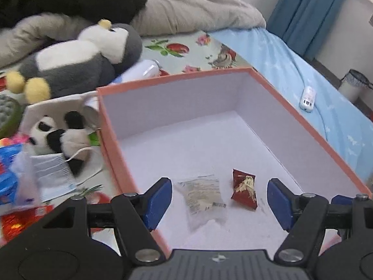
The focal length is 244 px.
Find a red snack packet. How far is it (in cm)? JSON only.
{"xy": [244, 190], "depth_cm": 37.9}
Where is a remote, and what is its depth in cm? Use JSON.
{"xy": [308, 93], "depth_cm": 71.1}
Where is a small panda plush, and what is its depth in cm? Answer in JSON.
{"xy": [59, 134], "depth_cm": 32.2}
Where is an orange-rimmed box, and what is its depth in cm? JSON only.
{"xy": [286, 108], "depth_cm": 43.7}
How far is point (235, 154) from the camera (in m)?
0.46
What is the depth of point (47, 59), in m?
0.35
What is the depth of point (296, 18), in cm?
222.4
